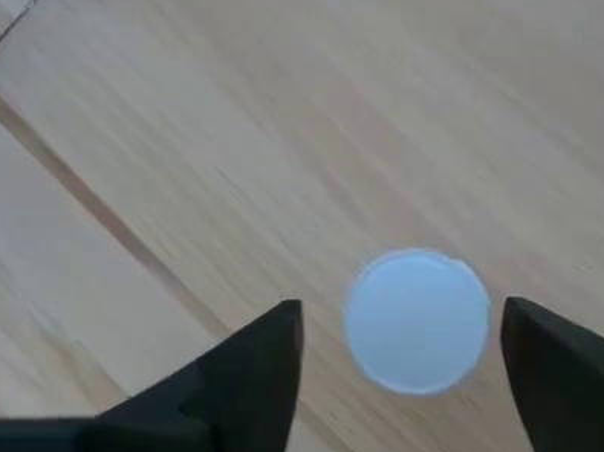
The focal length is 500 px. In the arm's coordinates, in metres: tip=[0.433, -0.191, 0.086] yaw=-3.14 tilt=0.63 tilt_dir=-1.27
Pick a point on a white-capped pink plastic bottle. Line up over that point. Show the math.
White-capped pink plastic bottle: pixel (416, 321)
Spot straight below the gripper: (405, 320)
Gap right in the image ≈ 0.004 m
Gap up in the image ≈ -0.002 m
Image right, in the arm's axes = (cos(yaw), sin(yaw)) = (cos(-3.14), sin(-3.14)) = (-1.000, -0.002)
Image up, in the arm's axes = (-sin(yaw), cos(yaw)) = (0.002, -1.000)
Move = gap right × image right + gap up × image up = 0.004 × (-1.000, -0.002) + (-0.002) × (0.002, -1.000) = (-0.004, 0.002) m
Target = tip + move = (0.433, -0.191) + (-0.004, 0.002) = (0.429, -0.189) m
Length of the move = √((-0.004)² + 0.002²) = 0.004 m
Already lined up (within 0.02 m)? 0.004 < 0.02, so yes
